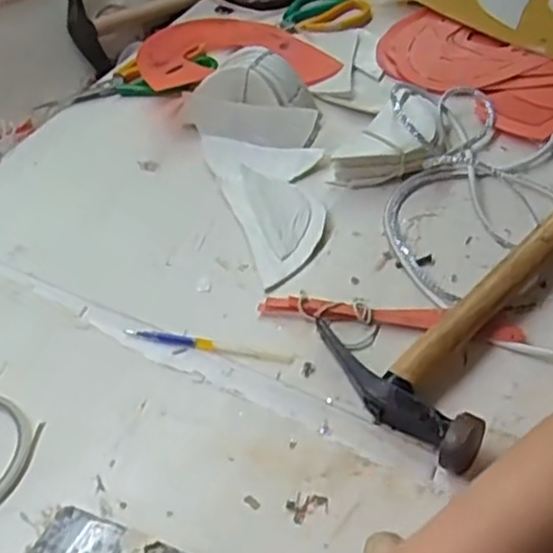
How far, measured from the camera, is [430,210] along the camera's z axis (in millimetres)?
615

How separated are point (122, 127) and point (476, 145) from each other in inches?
13.81

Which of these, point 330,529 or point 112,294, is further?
point 112,294

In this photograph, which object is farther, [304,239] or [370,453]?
[304,239]

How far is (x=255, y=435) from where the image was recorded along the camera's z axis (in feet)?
1.547

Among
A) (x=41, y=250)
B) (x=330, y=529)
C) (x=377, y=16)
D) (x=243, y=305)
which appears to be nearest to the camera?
(x=330, y=529)

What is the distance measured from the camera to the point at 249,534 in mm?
430

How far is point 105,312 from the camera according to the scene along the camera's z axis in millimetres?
560

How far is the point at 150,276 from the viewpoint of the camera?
0.583 m

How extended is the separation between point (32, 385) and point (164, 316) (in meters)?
0.101

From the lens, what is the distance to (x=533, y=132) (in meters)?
0.667

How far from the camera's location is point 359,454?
45.7cm

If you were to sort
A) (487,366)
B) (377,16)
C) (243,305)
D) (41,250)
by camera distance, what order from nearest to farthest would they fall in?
(487,366), (243,305), (41,250), (377,16)

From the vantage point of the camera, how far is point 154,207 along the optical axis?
0.641m

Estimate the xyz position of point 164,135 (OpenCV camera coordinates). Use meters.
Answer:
(-0.110, -0.139, 0.707)

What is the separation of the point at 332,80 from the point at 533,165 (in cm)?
23.6

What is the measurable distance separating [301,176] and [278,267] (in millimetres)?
110

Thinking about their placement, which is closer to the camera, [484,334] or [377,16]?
[484,334]

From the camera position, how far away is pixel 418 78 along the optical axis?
0.749 meters

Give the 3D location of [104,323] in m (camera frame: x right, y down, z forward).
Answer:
(-0.126, 0.034, 0.550)

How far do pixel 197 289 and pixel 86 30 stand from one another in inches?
17.02

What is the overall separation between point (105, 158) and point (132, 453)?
33.1 centimetres

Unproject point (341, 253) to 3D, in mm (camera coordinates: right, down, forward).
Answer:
(52, -19, 581)
